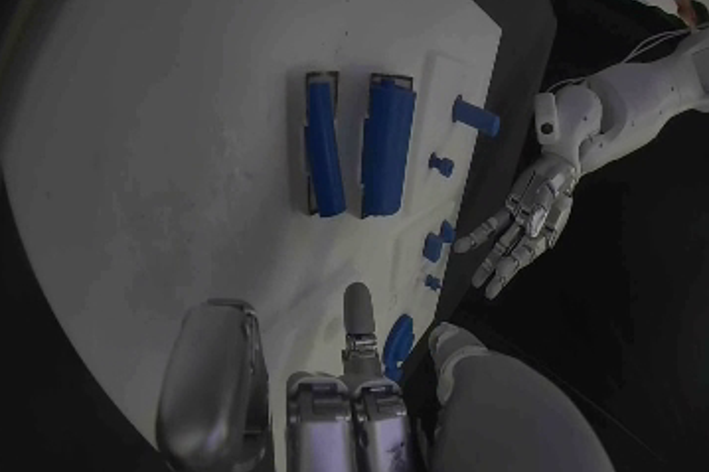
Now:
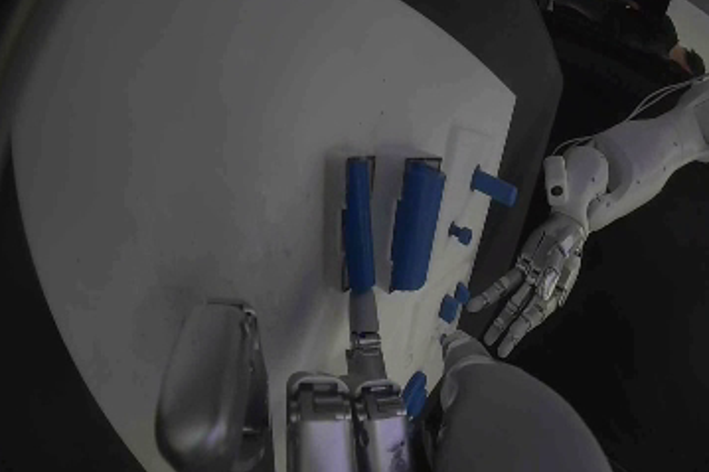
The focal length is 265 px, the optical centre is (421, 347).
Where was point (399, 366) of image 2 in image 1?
[383, 307]
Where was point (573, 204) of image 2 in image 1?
[564, 143]
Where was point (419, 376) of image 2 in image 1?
[405, 319]
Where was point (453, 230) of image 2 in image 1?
[433, 161]
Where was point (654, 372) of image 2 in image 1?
[646, 323]
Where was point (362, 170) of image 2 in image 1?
[324, 88]
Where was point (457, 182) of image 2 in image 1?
[435, 111]
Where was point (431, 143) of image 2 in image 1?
[404, 66]
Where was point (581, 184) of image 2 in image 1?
[573, 123]
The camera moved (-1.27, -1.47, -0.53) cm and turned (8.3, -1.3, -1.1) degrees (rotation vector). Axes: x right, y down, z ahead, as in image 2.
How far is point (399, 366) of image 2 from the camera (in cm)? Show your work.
Match in image 1: (383, 307)
Lens distortion: too large to triangulate
Depth by eye ≈ 29.9 cm
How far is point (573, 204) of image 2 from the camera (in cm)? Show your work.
Match in image 1: (564, 143)
Lens distortion: too large to triangulate
Depth by eye ≈ 35.8 cm
